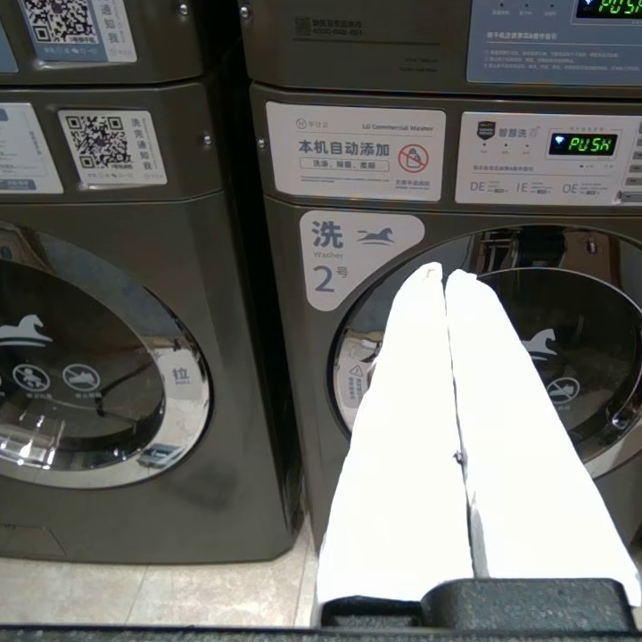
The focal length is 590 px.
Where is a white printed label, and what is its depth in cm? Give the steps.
Pixel: (351, 152)
Opposite edges: (271, 148), (444, 156)
Size in pixels = √((444 − 271)² + (156 − 148)²) = 173 px
Real size ≈ 18.9 cm
Depth = focal length × real size ÷ size in pixels = 590 × 18.9 ÷ 173 = 64.5 cm
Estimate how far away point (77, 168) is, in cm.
66.2
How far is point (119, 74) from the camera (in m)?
0.600
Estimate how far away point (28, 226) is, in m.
0.708
